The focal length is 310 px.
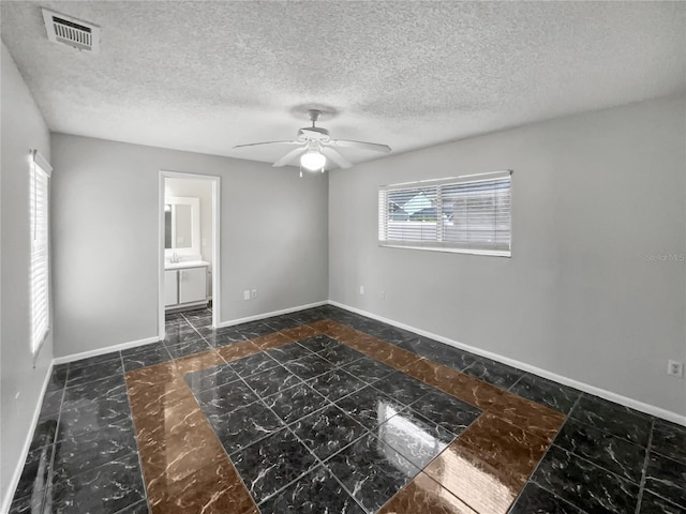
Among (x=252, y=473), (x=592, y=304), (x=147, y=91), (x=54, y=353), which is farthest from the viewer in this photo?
(x=54, y=353)

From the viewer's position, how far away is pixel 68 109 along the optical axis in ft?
8.48

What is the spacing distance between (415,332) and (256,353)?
2.07 metres

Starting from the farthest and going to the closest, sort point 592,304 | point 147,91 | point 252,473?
point 592,304 → point 147,91 → point 252,473

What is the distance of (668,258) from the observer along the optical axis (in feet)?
7.64

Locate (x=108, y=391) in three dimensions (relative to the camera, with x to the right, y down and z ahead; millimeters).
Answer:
(-2073, 1190, 2748)

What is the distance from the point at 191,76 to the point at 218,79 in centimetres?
16

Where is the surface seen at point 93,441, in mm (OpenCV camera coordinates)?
(-1688, 1253, 2104)

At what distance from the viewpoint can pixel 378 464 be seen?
6.30 ft

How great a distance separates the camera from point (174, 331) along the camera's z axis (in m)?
4.27

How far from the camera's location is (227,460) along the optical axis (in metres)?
1.94

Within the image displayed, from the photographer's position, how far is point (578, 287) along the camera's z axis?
276 centimetres

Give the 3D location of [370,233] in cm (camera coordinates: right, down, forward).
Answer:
(42, -36, 480)

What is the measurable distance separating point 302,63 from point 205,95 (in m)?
0.92

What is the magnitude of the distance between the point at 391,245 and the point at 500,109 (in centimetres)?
224

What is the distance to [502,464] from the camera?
1913 millimetres

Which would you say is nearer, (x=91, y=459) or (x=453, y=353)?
(x=91, y=459)

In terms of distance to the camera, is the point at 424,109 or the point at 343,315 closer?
the point at 424,109

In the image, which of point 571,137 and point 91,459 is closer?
point 91,459

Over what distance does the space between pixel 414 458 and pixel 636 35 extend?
2679mm

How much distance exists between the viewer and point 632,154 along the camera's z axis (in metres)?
2.45

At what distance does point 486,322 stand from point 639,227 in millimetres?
1577

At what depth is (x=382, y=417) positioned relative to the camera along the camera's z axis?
239 centimetres
